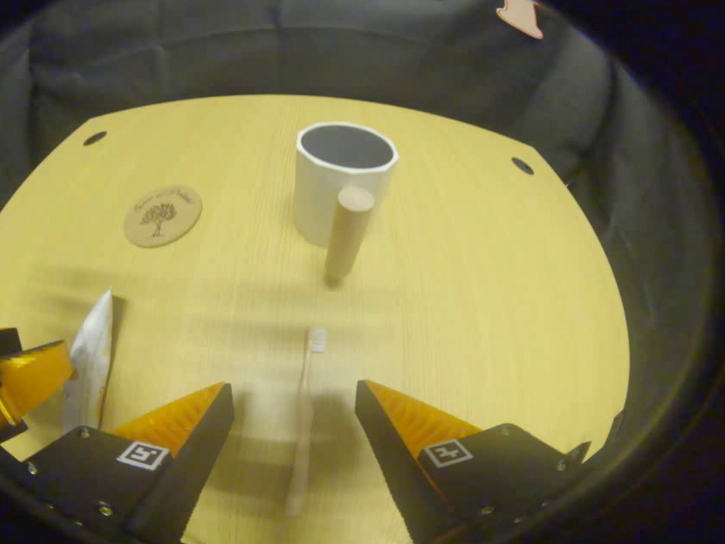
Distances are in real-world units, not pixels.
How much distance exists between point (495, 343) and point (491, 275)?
79 mm

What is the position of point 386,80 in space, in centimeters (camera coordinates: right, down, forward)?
(8.4, -45.5, 44.9)

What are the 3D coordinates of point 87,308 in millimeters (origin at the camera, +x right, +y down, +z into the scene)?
(-241, 39, 150)

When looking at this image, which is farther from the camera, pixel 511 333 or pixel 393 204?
pixel 393 204

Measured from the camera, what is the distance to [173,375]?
15.2 cm

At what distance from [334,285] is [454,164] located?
0.936 feet

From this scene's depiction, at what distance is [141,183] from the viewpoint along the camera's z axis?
9.15 inches

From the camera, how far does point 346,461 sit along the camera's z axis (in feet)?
0.50

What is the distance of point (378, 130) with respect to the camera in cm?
37.2

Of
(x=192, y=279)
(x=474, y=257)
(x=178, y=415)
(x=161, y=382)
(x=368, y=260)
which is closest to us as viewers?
(x=178, y=415)

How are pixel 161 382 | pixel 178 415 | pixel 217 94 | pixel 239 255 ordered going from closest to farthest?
pixel 178 415, pixel 161 382, pixel 239 255, pixel 217 94

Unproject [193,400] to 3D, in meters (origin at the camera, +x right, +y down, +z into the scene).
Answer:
(-0.078, 0.073, 0.101)

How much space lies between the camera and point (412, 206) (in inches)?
11.45

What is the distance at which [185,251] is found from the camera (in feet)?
0.68

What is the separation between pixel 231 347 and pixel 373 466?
0.490 feet

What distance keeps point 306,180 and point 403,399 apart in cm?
17.0

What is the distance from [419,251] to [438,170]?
16.3 cm

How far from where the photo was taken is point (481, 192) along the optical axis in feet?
1.11

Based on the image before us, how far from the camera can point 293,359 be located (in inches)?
7.27

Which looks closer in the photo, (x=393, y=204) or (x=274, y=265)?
(x=274, y=265)

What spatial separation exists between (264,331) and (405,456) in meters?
0.15

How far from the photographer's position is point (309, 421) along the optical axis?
163 millimetres

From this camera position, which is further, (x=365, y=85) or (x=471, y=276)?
(x=365, y=85)
